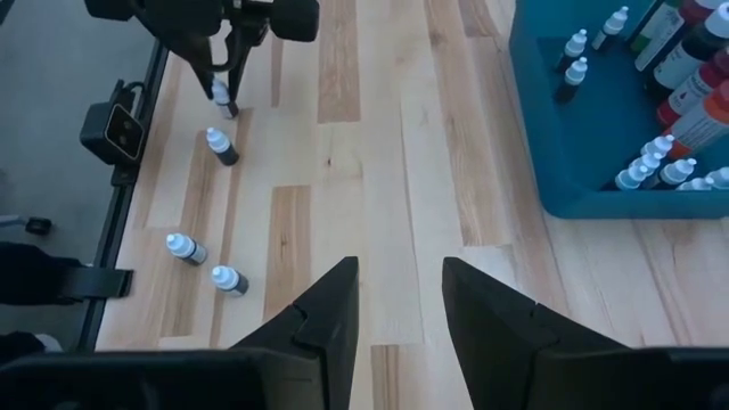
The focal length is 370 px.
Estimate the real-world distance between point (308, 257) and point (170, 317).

It comes to 128 mm.

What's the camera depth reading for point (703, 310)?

Point (703, 310) sits about 302 mm away.

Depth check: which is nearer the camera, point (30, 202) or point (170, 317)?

Going with point (170, 317).

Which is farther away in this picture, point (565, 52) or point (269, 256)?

Point (565, 52) is further away.

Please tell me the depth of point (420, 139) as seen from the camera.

That's 383 mm.

